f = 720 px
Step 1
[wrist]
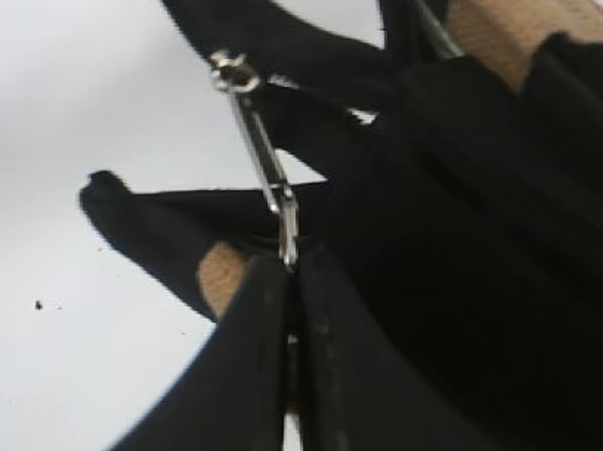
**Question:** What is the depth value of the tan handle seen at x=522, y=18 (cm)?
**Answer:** The tan handle seen at x=522, y=18 is at a depth of 14.6 centimeters.

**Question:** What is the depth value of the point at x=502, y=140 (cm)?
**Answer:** The distance from the camera to the point at x=502, y=140 is 14.6 centimeters.

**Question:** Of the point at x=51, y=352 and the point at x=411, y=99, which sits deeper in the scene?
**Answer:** Between the point at x=411, y=99 and the point at x=51, y=352, the one that lies farther from the camera is the point at x=51, y=352.

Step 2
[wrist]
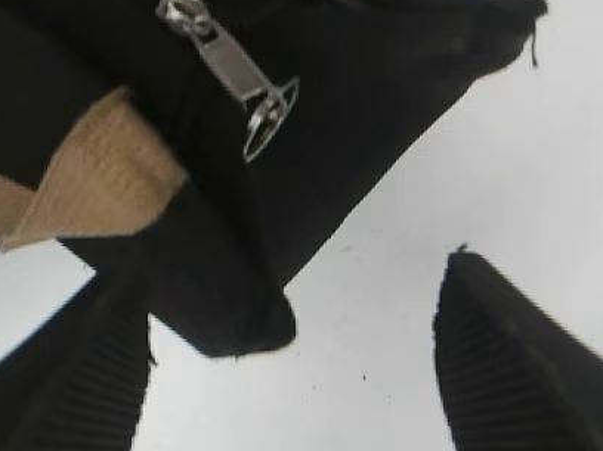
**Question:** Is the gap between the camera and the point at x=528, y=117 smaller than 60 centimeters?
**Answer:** Yep

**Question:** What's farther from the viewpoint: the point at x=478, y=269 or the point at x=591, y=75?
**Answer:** Comparing the point at x=478, y=269 with the point at x=591, y=75, the object at greater depth is the point at x=591, y=75.

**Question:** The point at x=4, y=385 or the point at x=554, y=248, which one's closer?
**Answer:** From the camera's viewpoint, the closer of the point at x=554, y=248 and the point at x=4, y=385 is the point at x=4, y=385.

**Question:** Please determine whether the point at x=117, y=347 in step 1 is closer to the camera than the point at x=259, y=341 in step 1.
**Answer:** Nope

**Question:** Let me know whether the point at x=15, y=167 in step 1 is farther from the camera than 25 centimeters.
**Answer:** Yep

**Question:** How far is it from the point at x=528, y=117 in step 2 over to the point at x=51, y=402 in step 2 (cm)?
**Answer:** The point at x=528, y=117 in step 2 and the point at x=51, y=402 in step 2 are 28.4 centimeters apart.

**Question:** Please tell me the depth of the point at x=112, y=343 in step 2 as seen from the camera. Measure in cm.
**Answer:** The camera depth at the point at x=112, y=343 in step 2 is 9.9 centimeters.

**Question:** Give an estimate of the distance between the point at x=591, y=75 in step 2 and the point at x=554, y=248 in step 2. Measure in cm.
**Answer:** The real-world distance between the point at x=591, y=75 in step 2 and the point at x=554, y=248 in step 2 is approximately 7.9 centimeters.

